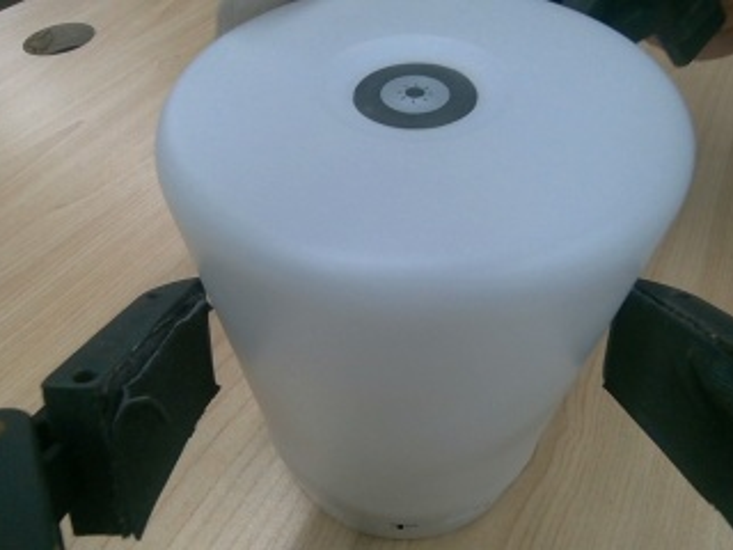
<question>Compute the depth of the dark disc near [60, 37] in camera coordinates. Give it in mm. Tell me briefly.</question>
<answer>Roughly 355 millimeters from the viewpoint.</answer>
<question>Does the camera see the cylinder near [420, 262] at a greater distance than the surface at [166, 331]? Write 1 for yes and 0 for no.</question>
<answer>0</answer>
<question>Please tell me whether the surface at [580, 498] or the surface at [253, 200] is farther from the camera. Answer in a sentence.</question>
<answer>The surface at [580, 498] is further away.</answer>
